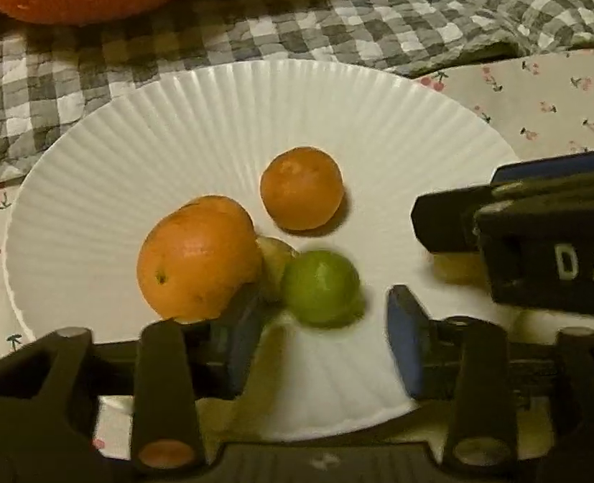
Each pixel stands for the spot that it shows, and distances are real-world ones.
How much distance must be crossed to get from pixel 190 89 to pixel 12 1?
0.369ft

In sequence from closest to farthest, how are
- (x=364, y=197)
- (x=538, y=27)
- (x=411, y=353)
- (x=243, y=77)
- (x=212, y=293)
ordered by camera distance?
(x=411, y=353) < (x=212, y=293) < (x=364, y=197) < (x=243, y=77) < (x=538, y=27)

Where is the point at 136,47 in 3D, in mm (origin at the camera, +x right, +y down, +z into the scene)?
(-96, -112, 292)

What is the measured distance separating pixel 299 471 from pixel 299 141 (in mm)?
217

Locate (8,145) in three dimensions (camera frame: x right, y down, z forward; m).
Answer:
(-0.157, -0.047, 0.257)

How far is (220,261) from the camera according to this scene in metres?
0.168

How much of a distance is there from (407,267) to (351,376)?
0.065 m

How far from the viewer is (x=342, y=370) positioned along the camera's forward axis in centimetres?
16.2

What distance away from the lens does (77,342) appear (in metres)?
0.094

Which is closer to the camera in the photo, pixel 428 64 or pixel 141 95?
pixel 141 95

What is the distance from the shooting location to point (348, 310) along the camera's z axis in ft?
0.585

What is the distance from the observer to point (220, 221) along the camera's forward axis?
6.86 inches

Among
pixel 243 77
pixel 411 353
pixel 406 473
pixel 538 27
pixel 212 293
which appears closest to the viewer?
pixel 406 473

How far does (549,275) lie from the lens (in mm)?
84

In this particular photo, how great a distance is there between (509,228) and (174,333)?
2.58 inches

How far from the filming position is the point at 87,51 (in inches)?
11.16

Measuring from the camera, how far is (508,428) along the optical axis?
6.8 centimetres

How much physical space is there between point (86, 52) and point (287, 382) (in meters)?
0.229

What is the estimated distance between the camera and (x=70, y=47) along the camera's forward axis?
28.1 centimetres

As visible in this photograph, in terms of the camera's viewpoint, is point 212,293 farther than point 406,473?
Yes

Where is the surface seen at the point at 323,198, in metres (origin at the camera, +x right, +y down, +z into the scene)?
(0.011, -0.018, 0.222)

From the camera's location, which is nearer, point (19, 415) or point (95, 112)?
point (19, 415)

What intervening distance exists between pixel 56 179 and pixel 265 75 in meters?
0.123
